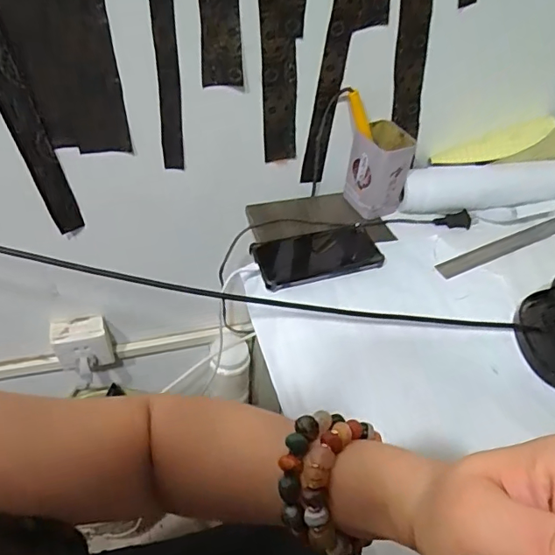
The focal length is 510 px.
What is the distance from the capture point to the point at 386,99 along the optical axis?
2.330 feet

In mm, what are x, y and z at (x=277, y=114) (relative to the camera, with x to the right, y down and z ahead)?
(1, -216, 682)

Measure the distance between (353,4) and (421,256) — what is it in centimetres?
32.1

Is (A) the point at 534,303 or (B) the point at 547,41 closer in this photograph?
(A) the point at 534,303

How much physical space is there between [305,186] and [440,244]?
0.722ft

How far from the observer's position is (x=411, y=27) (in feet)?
2.111

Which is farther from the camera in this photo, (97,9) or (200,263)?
(200,263)

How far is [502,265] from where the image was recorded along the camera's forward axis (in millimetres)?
695

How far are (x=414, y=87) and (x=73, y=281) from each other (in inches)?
22.77

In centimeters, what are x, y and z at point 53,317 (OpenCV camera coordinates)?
(-37.0, 6.7, 84.8)

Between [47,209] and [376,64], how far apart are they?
478 mm

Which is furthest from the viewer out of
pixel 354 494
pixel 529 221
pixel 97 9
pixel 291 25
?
pixel 529 221

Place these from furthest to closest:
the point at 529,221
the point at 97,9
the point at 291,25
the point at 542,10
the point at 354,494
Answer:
1. the point at 529,221
2. the point at 542,10
3. the point at 291,25
4. the point at 97,9
5. the point at 354,494

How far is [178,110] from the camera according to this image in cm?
65.3

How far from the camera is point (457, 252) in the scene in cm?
70.5

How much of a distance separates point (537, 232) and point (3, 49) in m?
0.713

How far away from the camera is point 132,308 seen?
872 millimetres

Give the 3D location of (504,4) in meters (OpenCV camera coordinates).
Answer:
(0.290, -0.347, 0.655)

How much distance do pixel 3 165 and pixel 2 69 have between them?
4.93 inches

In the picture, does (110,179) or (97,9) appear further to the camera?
(110,179)

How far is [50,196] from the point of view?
2.253ft

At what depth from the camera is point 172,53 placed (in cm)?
60.0

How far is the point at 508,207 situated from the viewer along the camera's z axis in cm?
75.4
